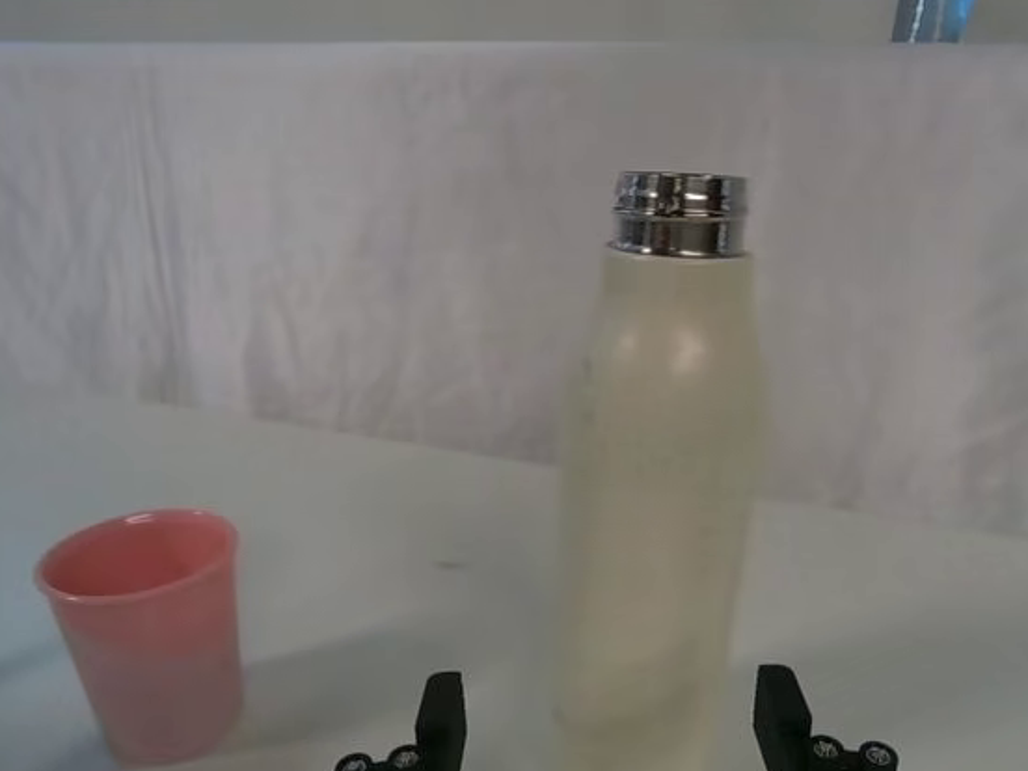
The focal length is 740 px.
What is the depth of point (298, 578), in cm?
41.9
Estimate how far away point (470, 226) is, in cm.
59.6
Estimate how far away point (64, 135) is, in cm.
68.1
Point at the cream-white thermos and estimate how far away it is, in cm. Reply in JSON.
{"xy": [660, 535], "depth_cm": 22.4}
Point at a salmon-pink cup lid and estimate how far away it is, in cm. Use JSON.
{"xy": [144, 634], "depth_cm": 26.0}
